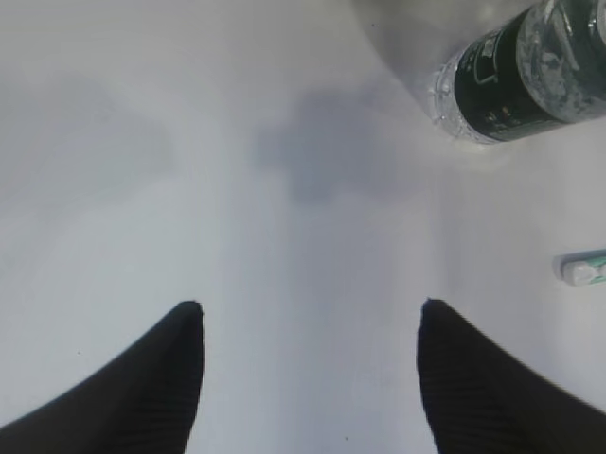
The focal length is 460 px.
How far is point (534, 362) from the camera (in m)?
0.304
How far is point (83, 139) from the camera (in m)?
0.250
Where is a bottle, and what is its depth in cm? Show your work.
Pixel: (531, 78)
Edge pixels: (510, 22), (539, 132)
Size in the image = √((539 − 510)² + (132 − 22)²) = 114 px
Real size ≈ 5.3 cm
Depth = focal length × real size ÷ size in the image = 460 × 5.3 ÷ 114 = 21.4 cm
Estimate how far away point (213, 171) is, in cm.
26.3
